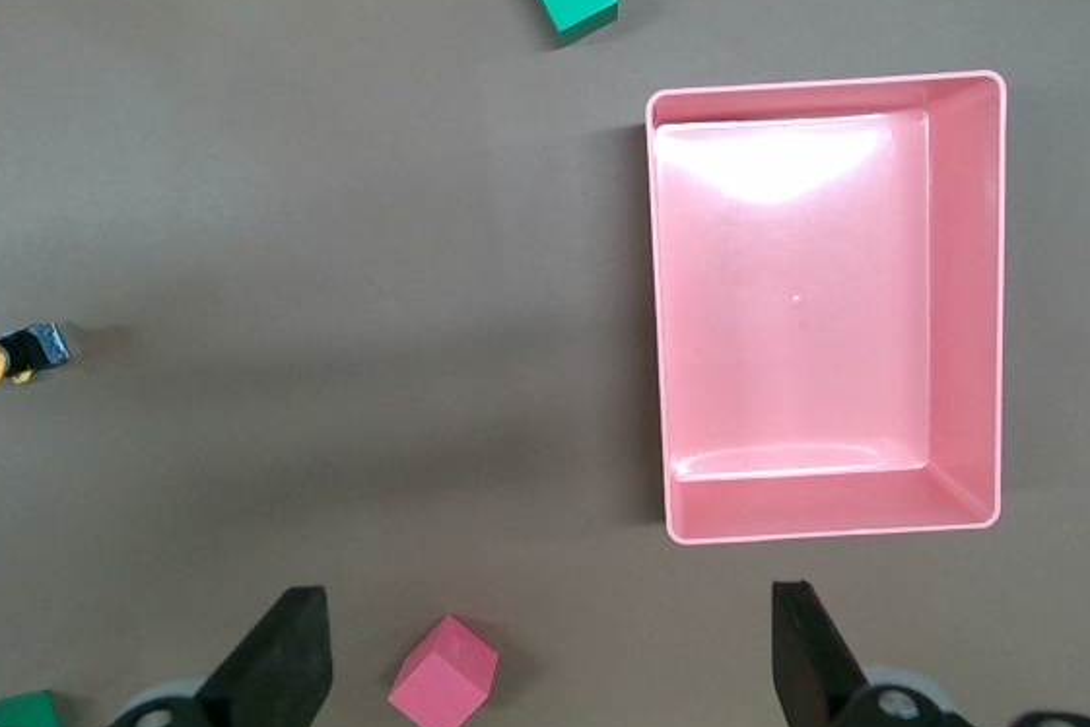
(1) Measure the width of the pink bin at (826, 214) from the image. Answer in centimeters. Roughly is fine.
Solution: 25 centimeters
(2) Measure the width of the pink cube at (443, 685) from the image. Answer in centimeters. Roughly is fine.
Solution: 7 centimeters
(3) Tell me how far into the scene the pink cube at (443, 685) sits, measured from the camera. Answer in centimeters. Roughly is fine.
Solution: 61 centimeters
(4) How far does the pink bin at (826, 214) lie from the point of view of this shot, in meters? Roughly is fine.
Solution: 0.61 meters
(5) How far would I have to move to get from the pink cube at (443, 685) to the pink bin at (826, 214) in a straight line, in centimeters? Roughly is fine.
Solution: 49 centimeters
